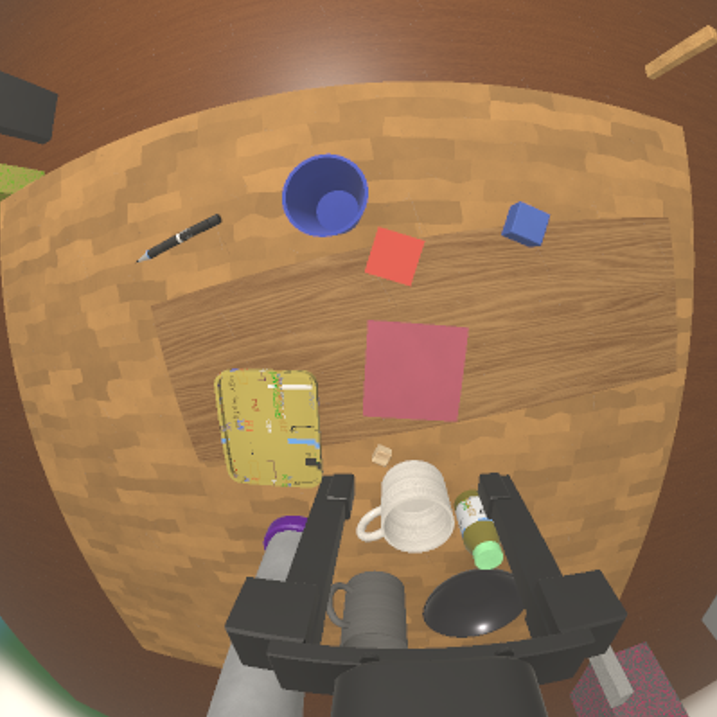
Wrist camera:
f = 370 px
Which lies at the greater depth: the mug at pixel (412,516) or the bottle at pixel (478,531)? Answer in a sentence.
Comparing how far the mug at pixel (412,516) and the bottle at pixel (478,531) are from the camera, the farther is the mug.

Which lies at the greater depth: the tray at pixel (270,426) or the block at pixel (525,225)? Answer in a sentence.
Comparing how far the tray at pixel (270,426) and the block at pixel (525,225) are from the camera, the farther is the tray.

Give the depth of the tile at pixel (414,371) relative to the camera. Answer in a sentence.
The tile at pixel (414,371) is at a depth of 15.1 inches.

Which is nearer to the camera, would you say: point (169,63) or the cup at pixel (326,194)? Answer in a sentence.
Depth-wise, of point (169,63) and the cup at pixel (326,194), the nearer is the cup at pixel (326,194).

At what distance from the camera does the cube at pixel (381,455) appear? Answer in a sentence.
Relative to the camera, the cube at pixel (381,455) sits at a depth of 15.6 inches.

